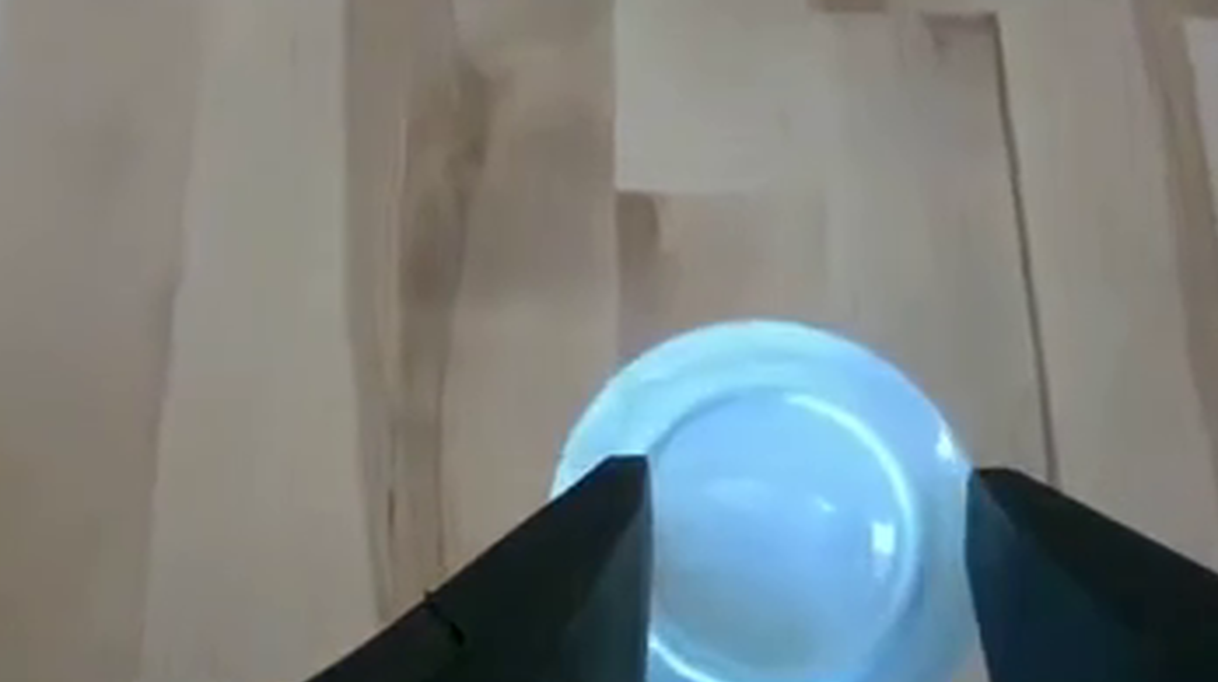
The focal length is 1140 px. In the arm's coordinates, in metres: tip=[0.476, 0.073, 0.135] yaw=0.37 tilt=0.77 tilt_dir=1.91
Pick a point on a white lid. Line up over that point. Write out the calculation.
White lid: pixel (771, 561)
Where the gripper would land: (806, 526)
Error right in the image: about -0.004 m
Error up in the image: about -0.004 m
Image right, in the arm's axes = (cos(yaw), sin(yaw)) = (cos(0.37), sin(0.37)) = (0.932, 0.362)
Image up, in the arm's axes = (-sin(yaw), cos(yaw)) = (-0.362, 0.932)
Move = error right * image right + error up * image up = -0.004 * (0.932, 0.362) + (-0.004) * (-0.362, 0.932) = (-0.002, -0.005) m
Goal = tip + move = (0.476, 0.073) + (-0.002, -0.005) = (0.474, 0.068) m
Distance to move = sqrt((-0.002)^2 + (-0.005)^2) = 0.005 m
Lined up to begin with (within 0.02 m)? 0.005 < 0.02, so yes
